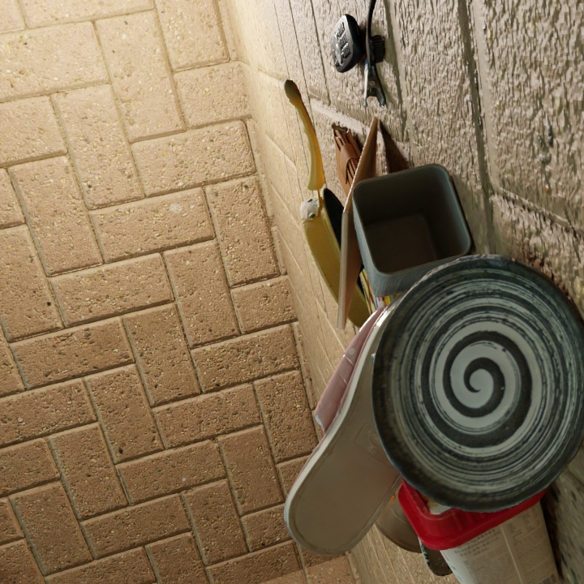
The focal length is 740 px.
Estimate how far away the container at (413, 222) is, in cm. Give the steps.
Edges: (368, 178), (405, 290)
Actual size ≈ 11.2 cm
Size in the image = √((405 − 368)² + (290 − 178)²) = 118 px
Distance = focal length × actual size / size in the image = 740 × 11.2 / 118 = 70.2 cm
